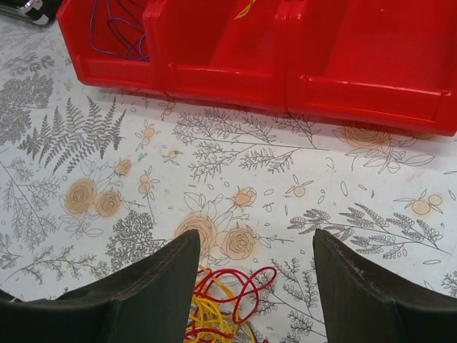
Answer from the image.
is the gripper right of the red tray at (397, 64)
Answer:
no
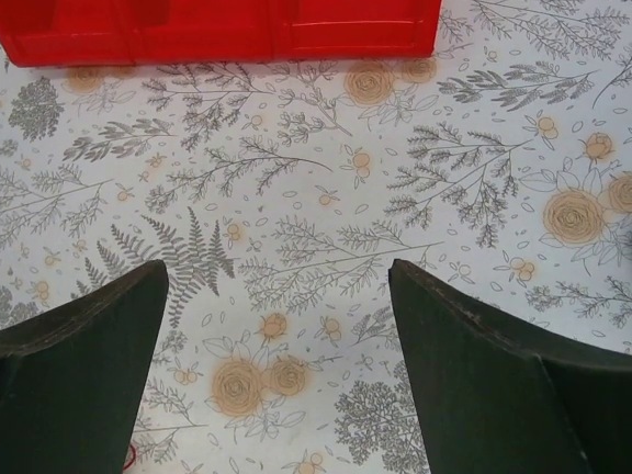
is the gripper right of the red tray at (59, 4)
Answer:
yes
